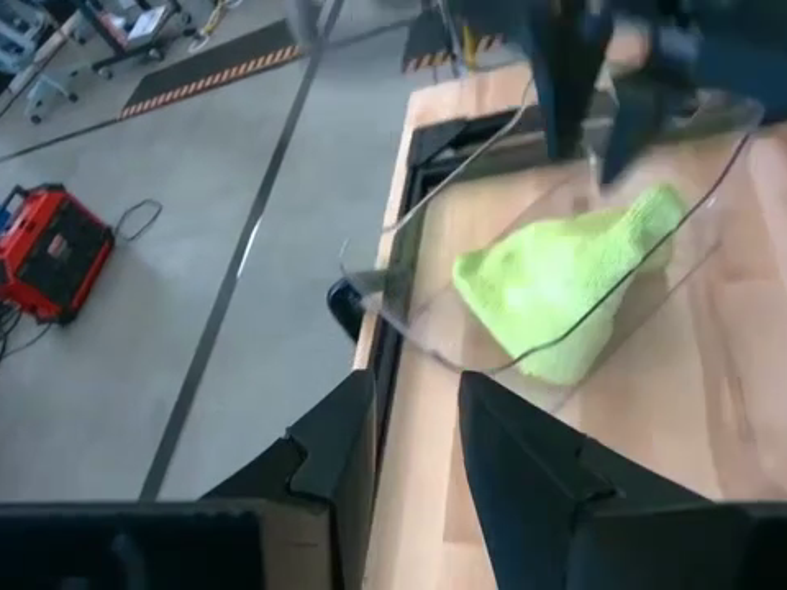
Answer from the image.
Relative to the gripper, how far over to the left or right is the lime green towel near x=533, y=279? Use a full sentence.
Answer: Measured left/right from the fingertips, the lime green towel sits 0.102 metres right.
Question for the scene: gripper goes 0.2 metres ahead in its facing direction — is the lime green towel still beyond it? Answer yes or no.
Answer: Yes.
